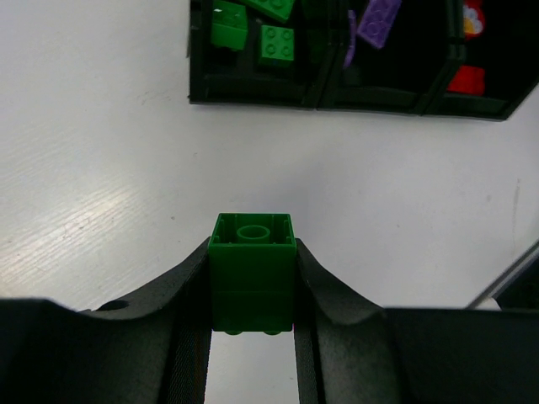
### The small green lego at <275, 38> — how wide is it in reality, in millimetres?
32

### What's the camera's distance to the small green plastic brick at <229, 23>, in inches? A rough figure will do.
12

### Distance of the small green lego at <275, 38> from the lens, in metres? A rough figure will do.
0.32

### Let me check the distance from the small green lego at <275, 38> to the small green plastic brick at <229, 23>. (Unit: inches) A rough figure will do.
2

